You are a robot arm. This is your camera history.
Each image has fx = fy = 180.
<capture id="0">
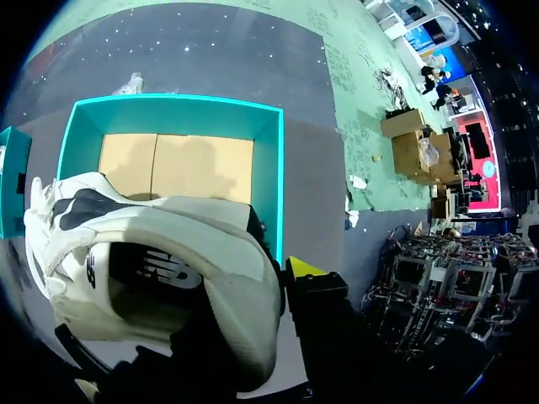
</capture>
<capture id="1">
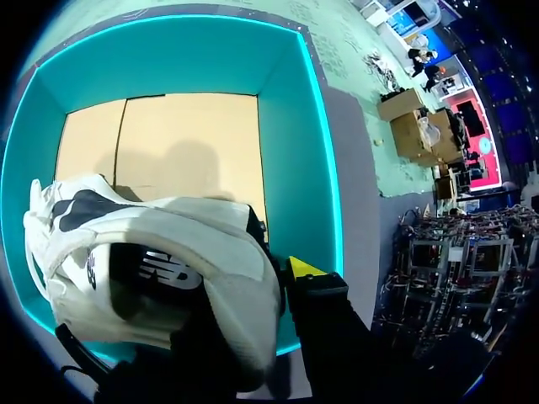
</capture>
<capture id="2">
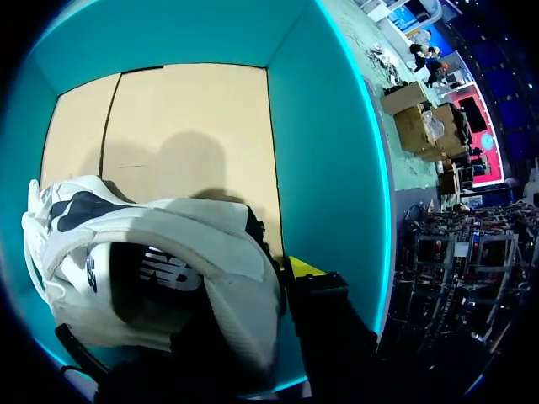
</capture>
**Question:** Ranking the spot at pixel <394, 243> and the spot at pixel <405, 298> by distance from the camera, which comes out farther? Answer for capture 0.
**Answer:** Between the spot at pixel <394, 243> and the spot at pixel <405, 298>, the one lying at greater depth is the spot at pixel <394, 243>.

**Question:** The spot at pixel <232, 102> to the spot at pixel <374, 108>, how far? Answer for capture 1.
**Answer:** Measured point to point, the spot at pixel <232, 102> and the spot at pixel <374, 108> are 7.0 feet apart.

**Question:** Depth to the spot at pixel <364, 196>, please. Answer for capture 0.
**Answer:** The range from the camera to the spot at pixel <364, 196> is 5.2 feet.

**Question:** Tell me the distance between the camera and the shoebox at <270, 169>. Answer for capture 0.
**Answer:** The z-distance from the camera to the shoebox at <270, 169> is 0.9 feet.

